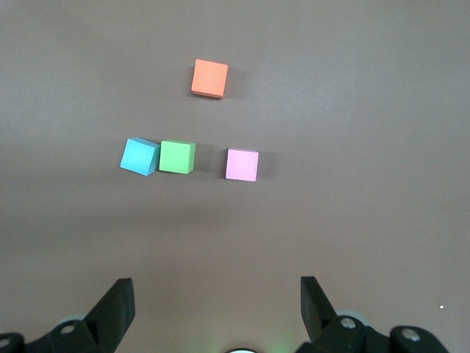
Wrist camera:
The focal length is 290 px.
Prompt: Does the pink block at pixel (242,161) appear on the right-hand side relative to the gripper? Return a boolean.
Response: True

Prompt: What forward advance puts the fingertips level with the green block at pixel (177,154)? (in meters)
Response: 0.421 m.

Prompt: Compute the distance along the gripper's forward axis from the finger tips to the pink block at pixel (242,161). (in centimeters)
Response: 42.2 cm.

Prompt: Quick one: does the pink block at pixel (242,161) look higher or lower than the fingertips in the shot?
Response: Higher.

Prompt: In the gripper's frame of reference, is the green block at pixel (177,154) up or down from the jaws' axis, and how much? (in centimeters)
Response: 5.9 cm up.

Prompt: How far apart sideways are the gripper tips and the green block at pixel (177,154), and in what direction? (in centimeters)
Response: 10.5 cm left.

